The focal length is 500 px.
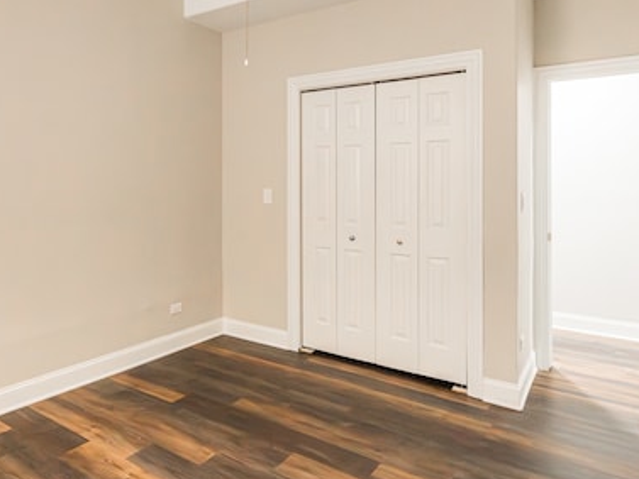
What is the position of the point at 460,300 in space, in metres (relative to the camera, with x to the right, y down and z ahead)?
(0.92, 0.40, 3.41)

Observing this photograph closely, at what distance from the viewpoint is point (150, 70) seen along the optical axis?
3.63 m

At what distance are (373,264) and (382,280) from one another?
5.1 inches

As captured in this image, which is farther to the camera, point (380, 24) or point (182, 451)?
point (380, 24)

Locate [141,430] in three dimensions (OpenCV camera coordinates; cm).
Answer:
(-99, 106, 270)

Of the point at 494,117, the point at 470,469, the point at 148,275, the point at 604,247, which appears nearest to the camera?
the point at 470,469

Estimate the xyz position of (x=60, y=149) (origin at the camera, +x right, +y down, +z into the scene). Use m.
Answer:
(-1.67, -0.58, 3.04)

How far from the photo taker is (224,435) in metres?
2.69

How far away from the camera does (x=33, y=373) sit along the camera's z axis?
2.99m

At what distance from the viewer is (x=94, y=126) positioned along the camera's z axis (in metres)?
3.25

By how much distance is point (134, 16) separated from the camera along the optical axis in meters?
3.48

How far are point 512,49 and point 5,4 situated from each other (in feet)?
9.88

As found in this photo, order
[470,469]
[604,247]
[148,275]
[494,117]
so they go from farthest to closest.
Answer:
[604,247], [148,275], [494,117], [470,469]

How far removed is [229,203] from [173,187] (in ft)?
2.01

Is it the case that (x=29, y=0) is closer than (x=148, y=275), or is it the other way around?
(x=29, y=0)

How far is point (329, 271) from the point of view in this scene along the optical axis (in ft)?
13.0

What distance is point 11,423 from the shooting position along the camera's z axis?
8.88ft

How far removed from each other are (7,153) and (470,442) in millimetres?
3061

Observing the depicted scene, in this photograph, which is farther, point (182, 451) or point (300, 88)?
point (300, 88)

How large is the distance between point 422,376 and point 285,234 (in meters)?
1.51

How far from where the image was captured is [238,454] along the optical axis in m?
2.51

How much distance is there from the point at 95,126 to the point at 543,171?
127 inches

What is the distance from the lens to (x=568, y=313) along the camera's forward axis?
5010 mm
